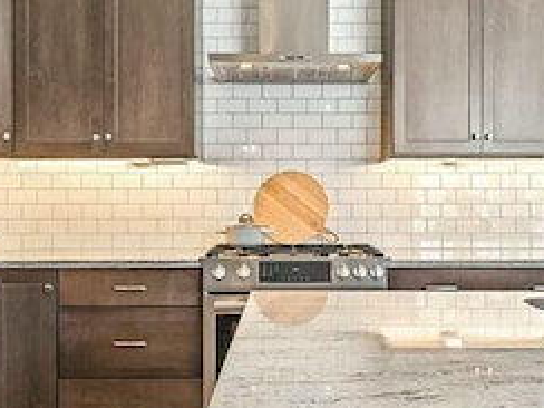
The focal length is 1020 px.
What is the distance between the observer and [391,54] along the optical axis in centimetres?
442

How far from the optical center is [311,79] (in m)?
4.65

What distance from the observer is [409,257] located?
4646mm

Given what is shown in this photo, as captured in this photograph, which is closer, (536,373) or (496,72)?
(536,373)

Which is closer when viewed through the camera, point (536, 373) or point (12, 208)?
point (536, 373)

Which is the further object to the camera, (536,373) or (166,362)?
(166,362)

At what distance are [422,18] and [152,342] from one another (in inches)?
69.8

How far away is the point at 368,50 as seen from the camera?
4.71 metres

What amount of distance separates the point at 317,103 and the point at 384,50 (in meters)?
0.41

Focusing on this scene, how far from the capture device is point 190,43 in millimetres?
4358

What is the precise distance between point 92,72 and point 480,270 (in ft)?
5.96

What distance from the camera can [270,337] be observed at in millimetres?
1599

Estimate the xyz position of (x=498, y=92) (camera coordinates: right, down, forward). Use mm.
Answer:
(972, -479, 4362)

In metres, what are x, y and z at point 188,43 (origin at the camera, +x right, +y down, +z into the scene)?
(-0.36, -0.68, 4.35)

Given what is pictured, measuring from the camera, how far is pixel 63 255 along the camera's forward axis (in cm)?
453

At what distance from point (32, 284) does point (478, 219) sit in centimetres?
202

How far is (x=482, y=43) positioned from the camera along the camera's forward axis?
435cm

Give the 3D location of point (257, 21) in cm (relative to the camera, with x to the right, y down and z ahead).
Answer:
(-7, -83, 465)

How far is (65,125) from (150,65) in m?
0.44

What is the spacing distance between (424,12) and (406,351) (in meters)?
3.12

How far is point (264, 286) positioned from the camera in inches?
160
